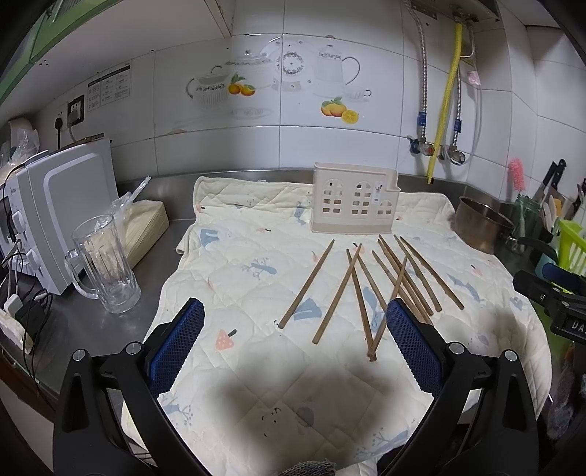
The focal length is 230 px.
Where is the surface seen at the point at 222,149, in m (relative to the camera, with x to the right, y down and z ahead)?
(-0.181, -0.216, 0.510)

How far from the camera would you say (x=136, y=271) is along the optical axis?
13.80 inches

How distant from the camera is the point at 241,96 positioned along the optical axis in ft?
1.481

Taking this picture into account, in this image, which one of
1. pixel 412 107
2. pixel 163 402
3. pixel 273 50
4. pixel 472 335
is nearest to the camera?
pixel 163 402

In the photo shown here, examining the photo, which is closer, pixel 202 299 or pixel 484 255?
pixel 202 299

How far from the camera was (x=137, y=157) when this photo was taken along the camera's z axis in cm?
47.6

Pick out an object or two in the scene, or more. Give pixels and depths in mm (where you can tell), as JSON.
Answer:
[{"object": "table", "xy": [88, 319]}, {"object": "glass mug", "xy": [104, 264]}, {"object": "mat", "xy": [238, 264], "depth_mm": 377}]

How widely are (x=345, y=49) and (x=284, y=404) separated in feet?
2.260

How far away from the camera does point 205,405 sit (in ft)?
0.532

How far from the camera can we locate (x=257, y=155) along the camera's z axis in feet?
1.740

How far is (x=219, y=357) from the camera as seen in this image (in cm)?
21.8

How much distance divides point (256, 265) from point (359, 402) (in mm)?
268

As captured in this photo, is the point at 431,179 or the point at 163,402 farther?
the point at 431,179

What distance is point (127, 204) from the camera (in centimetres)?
37.4

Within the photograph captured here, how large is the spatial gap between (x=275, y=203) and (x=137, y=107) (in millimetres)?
464

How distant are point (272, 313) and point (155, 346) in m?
0.229

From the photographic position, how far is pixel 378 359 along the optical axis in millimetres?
220

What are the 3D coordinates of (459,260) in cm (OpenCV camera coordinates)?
(36.1, 5.2, 39.7)
